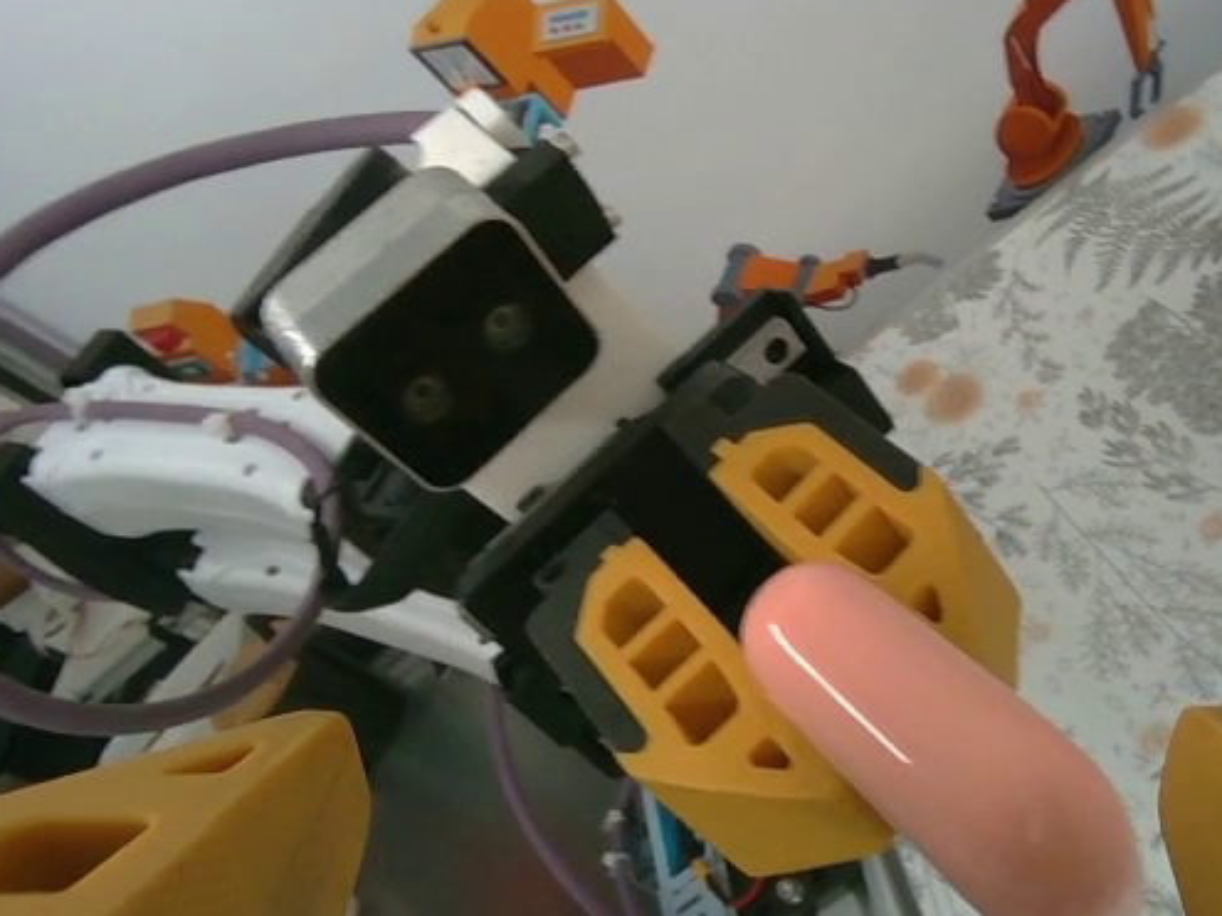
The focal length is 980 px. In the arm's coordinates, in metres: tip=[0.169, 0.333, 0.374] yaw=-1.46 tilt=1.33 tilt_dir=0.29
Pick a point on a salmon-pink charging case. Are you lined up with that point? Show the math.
Salmon-pink charging case: pixel (971, 776)
Spot straight below the gripper: (932, 872)
Error right in the picture ≈ 0.009 m
Error up in the picture ≈ 0.006 m
Picture right, in the arm's axes = (cos(yaw), sin(yaw)) = (cos(-1.46), sin(-1.46)) = (0.111, -0.994)
Picture up, in the arm's axes = (-sin(yaw), cos(yaw)) = (0.994, 0.111)
Move = error right × picture right + error up × picture up = 0.009 × (0.111, -0.994) + 0.006 × (0.994, 0.111) = (0.007, -0.008) m
Goal = tip + move = (0.169, 0.333) + (0.007, -0.008) = (0.176, 0.325) m
Distance to move = √(0.007² + (-0.008)²) = 0.011 m
Lined up (within 0.02 m)? 0.011 < 0.02, so yes
